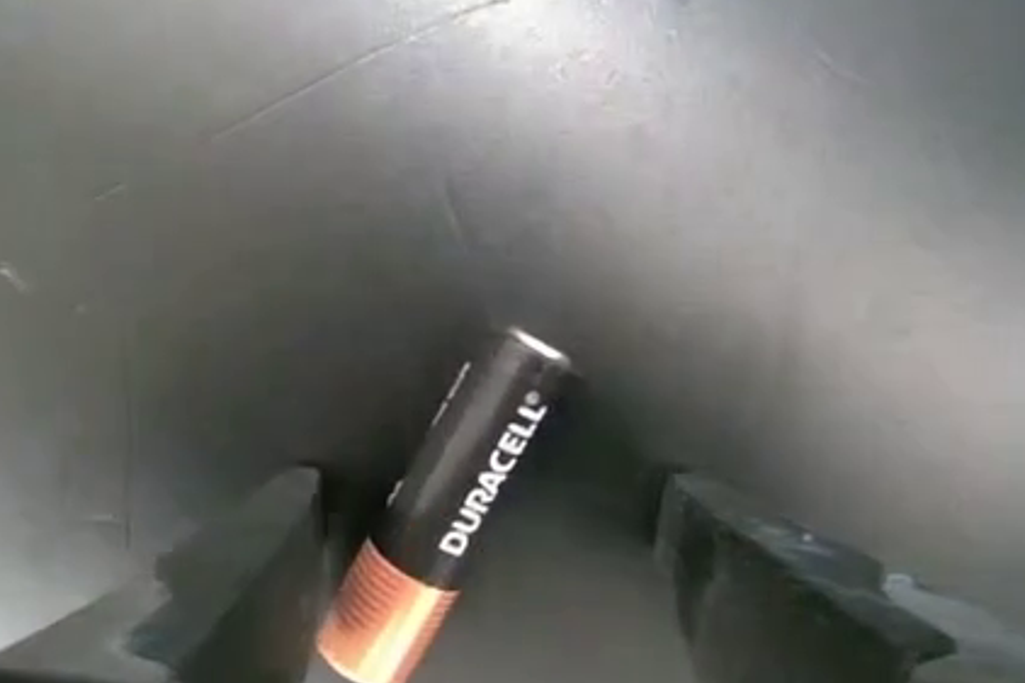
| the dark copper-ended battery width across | 0.012 m |
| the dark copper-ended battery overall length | 0.053 m |
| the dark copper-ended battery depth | 0.105 m |
